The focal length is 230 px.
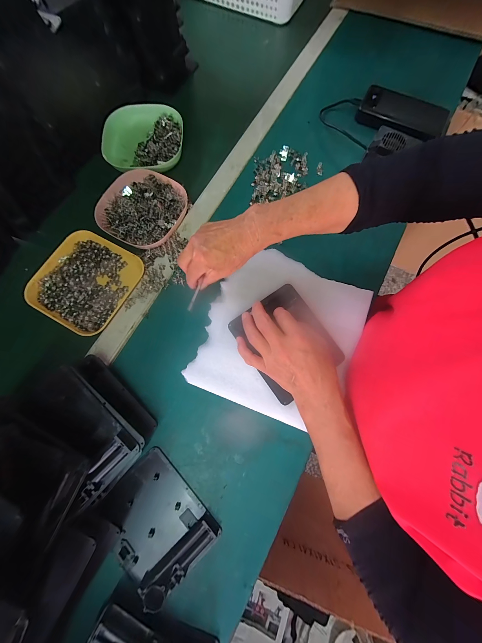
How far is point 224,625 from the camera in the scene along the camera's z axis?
26.2 cm

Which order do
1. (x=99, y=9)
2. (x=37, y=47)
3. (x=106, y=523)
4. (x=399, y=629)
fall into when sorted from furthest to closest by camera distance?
(x=99, y=9) > (x=37, y=47) > (x=106, y=523) > (x=399, y=629)

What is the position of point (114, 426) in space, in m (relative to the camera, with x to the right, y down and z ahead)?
(-0.145, 0.120, 0.265)

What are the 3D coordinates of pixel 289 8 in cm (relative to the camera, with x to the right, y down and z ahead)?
(10.8, -69.7, 51.5)

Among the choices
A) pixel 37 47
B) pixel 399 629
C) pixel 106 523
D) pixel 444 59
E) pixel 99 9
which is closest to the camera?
pixel 399 629

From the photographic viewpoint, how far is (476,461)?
167 millimetres

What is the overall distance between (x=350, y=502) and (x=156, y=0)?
79.5 centimetres

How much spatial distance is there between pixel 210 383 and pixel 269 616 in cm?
83.4

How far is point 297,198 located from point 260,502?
1.243 feet

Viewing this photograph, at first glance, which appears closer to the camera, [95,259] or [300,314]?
[300,314]

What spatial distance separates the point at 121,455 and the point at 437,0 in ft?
3.832

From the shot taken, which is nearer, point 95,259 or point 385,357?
point 385,357

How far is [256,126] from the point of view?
449mm

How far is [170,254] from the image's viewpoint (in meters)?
0.377

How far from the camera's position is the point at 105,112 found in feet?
1.381

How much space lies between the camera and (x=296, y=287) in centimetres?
34.3

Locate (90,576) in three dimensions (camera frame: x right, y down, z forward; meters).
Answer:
(-0.170, 0.289, 0.262)

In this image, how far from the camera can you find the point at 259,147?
0.432 metres

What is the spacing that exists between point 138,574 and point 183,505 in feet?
0.282

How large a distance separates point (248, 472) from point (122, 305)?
29.8 centimetres

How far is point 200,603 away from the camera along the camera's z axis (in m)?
0.266

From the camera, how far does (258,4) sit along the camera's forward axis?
52.2 centimetres
